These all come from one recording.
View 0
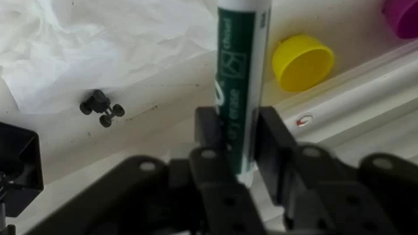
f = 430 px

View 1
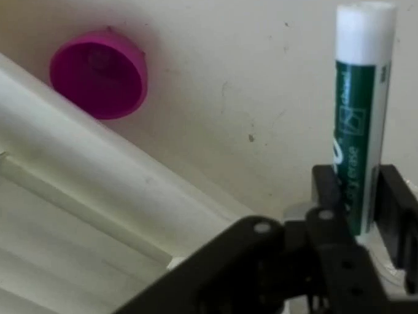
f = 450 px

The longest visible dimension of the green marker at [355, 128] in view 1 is 8.1 cm.
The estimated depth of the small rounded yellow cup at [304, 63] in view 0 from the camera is 43.6 cm.
